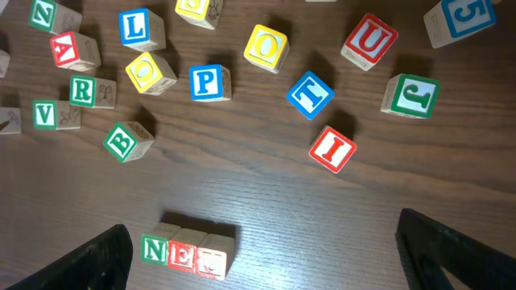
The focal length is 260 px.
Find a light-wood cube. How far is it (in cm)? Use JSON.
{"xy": [74, 47], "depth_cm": 25.6}
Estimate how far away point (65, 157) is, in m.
0.308
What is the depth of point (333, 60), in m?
0.238
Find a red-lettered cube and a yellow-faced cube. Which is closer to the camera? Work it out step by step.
Red-lettered cube: pixel (332, 150), depth ~ 21.7 cm
Yellow-faced cube: pixel (149, 72), depth ~ 24.3 cm
Comparison: 21.7 < 24.3
Answer: red-lettered cube
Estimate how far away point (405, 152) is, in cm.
23.4
